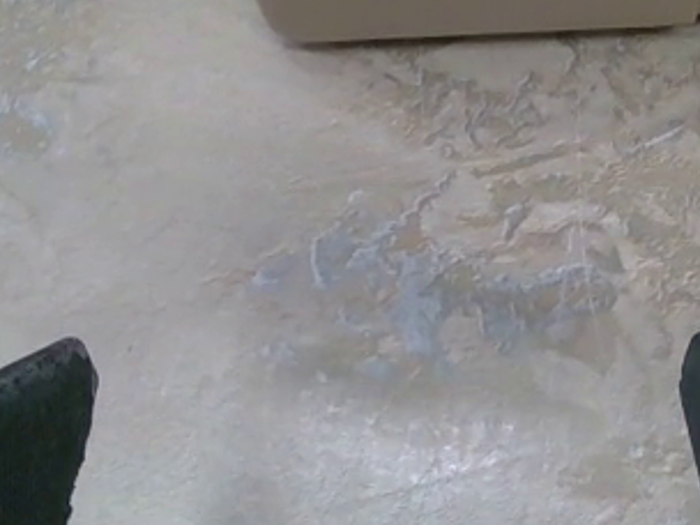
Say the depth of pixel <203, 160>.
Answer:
24.2 cm.
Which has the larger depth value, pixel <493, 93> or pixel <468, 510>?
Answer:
Pixel <493, 93>.
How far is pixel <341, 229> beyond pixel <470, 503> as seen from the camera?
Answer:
3.4 cm.
